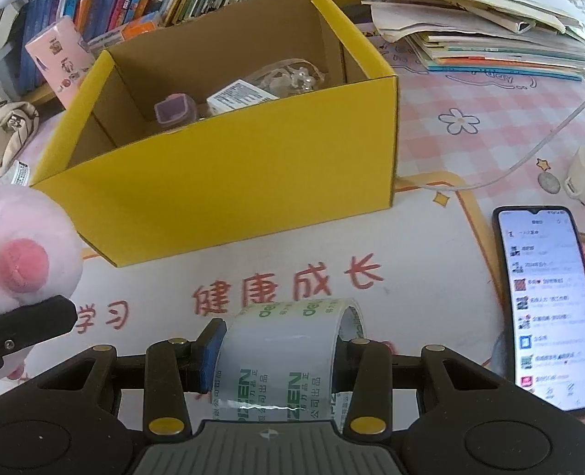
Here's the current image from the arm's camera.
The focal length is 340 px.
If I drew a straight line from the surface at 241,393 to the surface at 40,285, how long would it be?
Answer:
9.1 centimetres
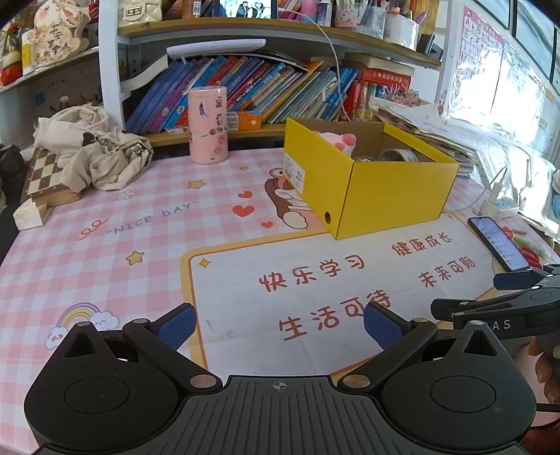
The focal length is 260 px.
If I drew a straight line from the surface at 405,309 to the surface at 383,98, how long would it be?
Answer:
69.7 centimetres
